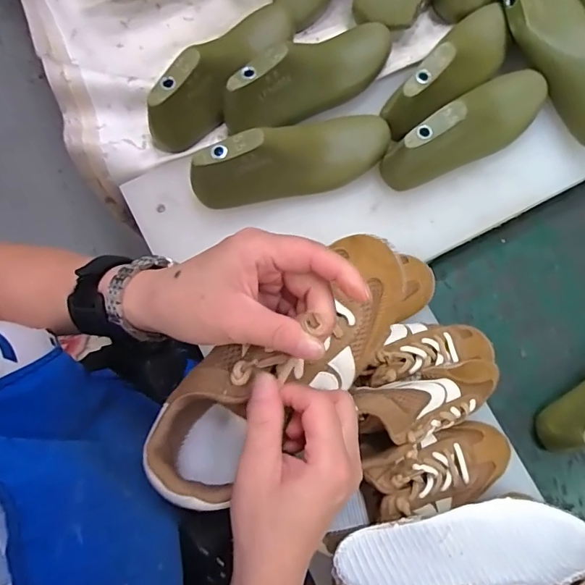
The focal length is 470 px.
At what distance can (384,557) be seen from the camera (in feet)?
1.151

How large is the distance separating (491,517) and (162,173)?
480 mm

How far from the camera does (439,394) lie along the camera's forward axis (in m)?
0.404

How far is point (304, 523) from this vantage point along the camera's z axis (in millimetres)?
248

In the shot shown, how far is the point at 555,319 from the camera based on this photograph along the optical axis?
577mm

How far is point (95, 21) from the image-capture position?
59.6 centimetres

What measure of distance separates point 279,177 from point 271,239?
0.283 m

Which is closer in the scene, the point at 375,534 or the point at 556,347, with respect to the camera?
the point at 375,534

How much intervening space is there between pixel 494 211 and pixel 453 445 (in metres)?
0.278

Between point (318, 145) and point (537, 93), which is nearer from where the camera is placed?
point (318, 145)

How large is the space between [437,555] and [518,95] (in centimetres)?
51.3

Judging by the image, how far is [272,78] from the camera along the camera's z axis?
503 millimetres

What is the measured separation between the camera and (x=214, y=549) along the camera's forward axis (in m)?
0.294

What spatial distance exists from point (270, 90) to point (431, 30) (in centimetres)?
26.6

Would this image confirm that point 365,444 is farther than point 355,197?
No

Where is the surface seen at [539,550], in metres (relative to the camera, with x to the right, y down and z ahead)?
(0.198, 0.207, 0.376)

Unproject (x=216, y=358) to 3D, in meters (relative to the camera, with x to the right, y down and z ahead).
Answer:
(-0.049, 0.042, 0.299)

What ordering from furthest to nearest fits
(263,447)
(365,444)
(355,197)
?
(355,197), (365,444), (263,447)

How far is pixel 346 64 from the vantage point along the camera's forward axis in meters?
0.559

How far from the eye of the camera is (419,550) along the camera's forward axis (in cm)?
36.3

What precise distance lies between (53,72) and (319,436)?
51.4cm

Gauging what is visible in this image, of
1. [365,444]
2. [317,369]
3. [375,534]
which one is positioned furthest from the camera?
[365,444]

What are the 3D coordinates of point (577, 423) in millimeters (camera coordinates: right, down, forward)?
(293, 135, 483)
